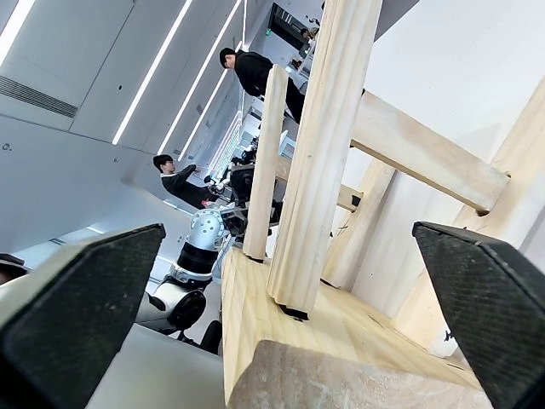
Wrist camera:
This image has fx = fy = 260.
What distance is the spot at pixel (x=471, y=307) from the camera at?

6.8 cm

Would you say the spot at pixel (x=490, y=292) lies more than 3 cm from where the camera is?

Yes

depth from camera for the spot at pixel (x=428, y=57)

38.8 cm

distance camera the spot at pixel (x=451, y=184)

17.5 cm

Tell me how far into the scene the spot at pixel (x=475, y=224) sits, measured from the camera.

18.5 cm

